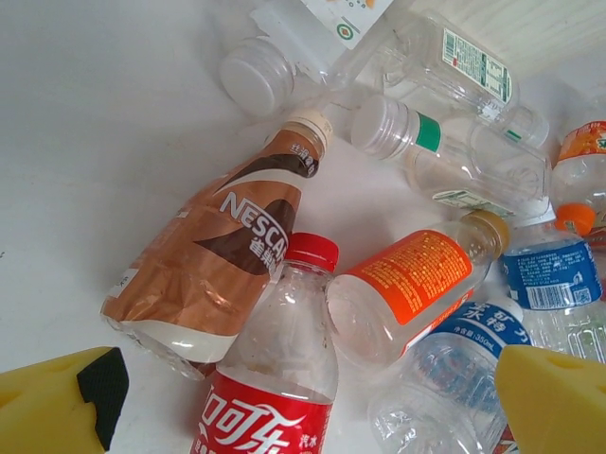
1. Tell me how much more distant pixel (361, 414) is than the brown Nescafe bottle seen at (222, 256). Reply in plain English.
The depth gap between the brown Nescafe bottle seen at (222, 256) and the farther pixel (361, 414) is 8.4 centimeters.
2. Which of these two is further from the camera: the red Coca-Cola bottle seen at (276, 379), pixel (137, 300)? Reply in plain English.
Of the two, the red Coca-Cola bottle seen at (276, 379) and pixel (137, 300), the farther is the red Coca-Cola bottle seen at (276, 379).
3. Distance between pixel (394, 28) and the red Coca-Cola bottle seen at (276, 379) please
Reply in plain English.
Straight-line distance, pixel (394, 28) to the red Coca-Cola bottle seen at (276, 379): 22.4 centimeters.
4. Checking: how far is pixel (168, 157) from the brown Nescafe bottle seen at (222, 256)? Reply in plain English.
The distance separating pixel (168, 157) and the brown Nescafe bottle seen at (222, 256) is roughly 8.7 centimeters.
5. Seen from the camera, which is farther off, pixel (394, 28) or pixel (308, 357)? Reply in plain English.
For pixel (394, 28) versus pixel (308, 357), the deeper object is pixel (394, 28).
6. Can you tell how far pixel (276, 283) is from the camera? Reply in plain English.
The distance between the lens and pixel (276, 283) is 20.3 centimeters.
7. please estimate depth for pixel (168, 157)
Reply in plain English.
From the viewpoint of this photo, pixel (168, 157) is 21.1 centimeters away.
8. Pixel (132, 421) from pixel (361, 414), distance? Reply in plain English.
The segment joining pixel (132, 421) and pixel (361, 414) has a length of 13.8 centimeters.
